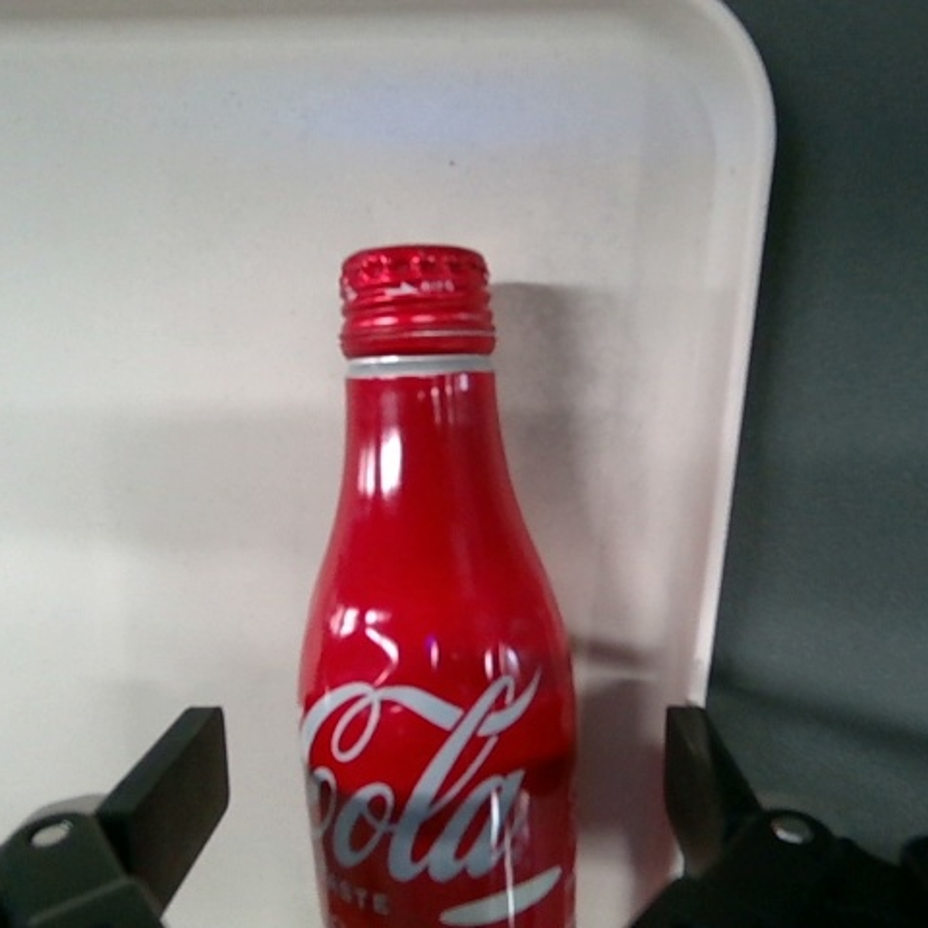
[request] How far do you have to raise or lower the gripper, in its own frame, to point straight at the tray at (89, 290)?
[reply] 0.093 m up
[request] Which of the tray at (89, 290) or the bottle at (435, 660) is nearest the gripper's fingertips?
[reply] the bottle
